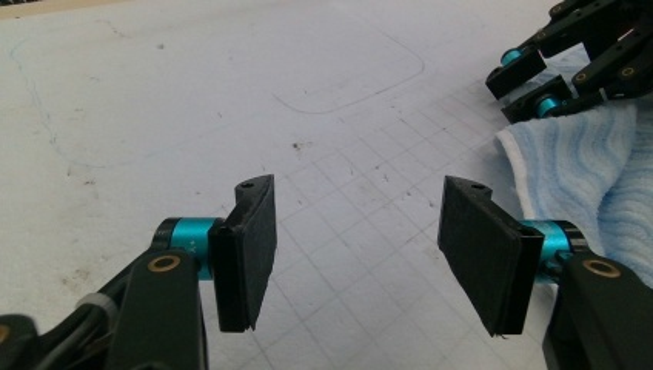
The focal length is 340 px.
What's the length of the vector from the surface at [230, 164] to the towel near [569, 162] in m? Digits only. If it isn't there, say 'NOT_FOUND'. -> 0.195
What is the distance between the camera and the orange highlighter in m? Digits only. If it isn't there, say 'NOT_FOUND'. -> NOT_FOUND
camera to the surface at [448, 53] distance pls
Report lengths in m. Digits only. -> 0.315
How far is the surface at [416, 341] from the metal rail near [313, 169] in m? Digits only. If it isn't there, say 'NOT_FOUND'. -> NOT_FOUND
